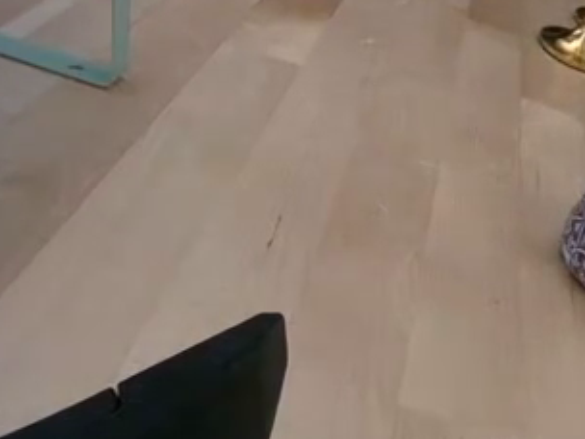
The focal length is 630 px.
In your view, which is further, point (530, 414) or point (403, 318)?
point (403, 318)

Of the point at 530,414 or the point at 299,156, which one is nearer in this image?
the point at 530,414

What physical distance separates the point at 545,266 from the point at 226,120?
17.9 centimetres

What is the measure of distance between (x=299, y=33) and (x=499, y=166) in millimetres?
161

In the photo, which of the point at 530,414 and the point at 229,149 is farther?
the point at 229,149

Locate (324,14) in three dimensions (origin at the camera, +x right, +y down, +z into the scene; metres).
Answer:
(0.024, -0.145, 0.448)

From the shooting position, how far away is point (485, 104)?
40.2cm

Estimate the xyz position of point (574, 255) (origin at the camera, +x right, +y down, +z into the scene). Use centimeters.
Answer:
(13.9, 1.8, 28.8)

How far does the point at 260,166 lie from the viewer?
1.024ft

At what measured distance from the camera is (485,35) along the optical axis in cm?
48.3

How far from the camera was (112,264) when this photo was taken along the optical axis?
25.4cm

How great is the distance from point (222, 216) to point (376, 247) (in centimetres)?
6.9

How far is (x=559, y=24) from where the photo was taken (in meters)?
0.538

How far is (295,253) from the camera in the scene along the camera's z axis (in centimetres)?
27.5

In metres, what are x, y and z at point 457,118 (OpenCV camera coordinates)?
(0.103, -0.064, 0.382)

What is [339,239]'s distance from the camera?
285 mm

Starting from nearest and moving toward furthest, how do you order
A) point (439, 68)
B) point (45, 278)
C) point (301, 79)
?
point (45, 278) → point (301, 79) → point (439, 68)

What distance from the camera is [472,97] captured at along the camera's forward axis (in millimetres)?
405

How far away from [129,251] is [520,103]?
0.284 m

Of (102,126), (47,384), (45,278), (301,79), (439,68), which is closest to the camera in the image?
(47,384)

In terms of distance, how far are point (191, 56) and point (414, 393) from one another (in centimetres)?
23.5

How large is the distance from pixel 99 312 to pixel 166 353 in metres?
0.029

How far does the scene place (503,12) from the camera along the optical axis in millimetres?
525
